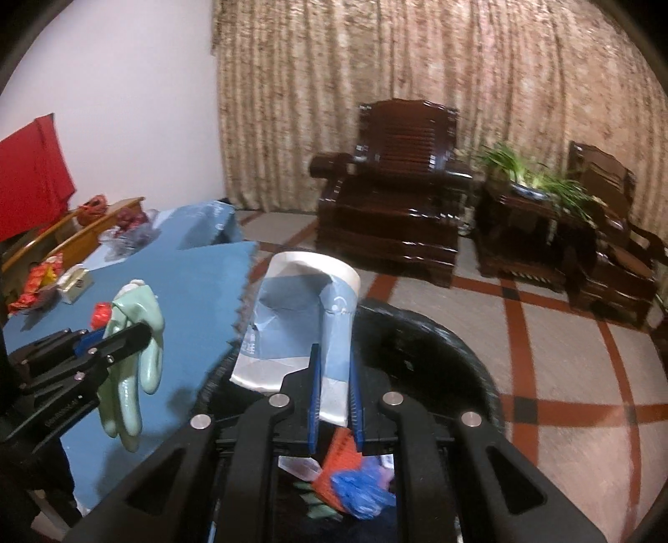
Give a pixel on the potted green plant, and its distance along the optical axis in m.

(x=539, y=175), 1.01 meters

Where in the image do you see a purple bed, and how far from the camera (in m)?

I don't see a purple bed.

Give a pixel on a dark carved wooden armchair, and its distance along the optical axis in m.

(x=393, y=183), 1.62 meters

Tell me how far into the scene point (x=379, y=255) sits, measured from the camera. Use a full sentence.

In camera coordinates, point (x=379, y=255) has a depth of 1.33 meters.

